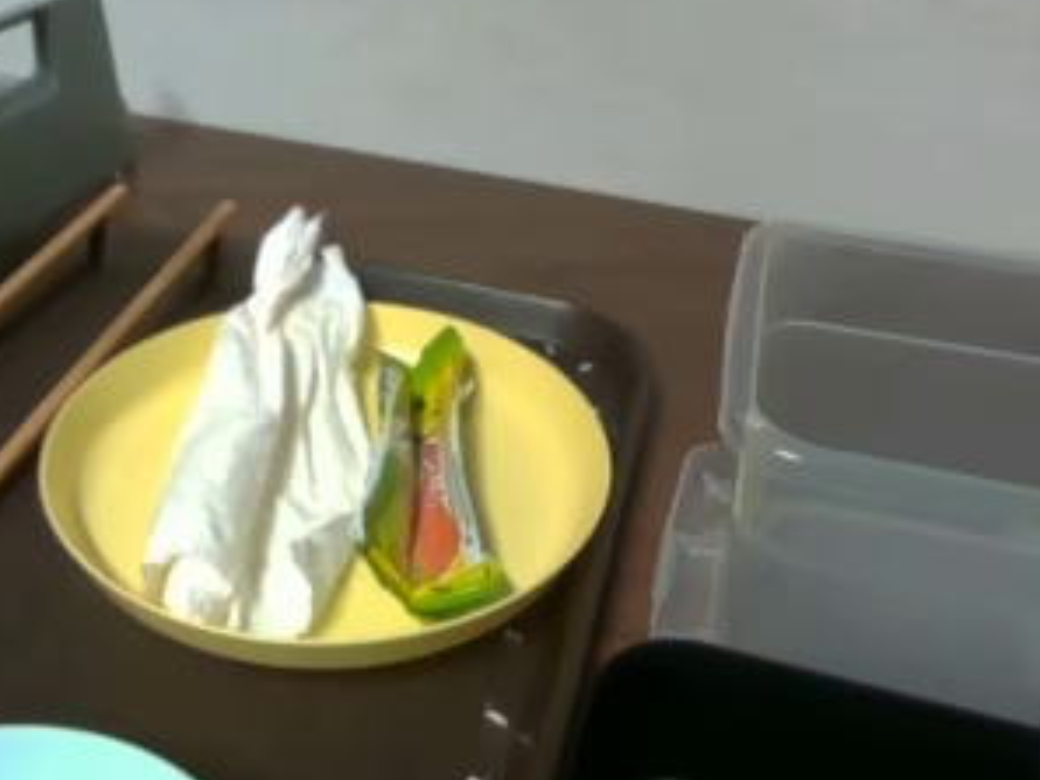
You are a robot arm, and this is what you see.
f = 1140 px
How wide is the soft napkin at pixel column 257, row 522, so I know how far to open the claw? around 2.3 in
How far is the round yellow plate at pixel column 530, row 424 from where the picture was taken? around 15.9 in
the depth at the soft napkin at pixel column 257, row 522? around 13.4 in
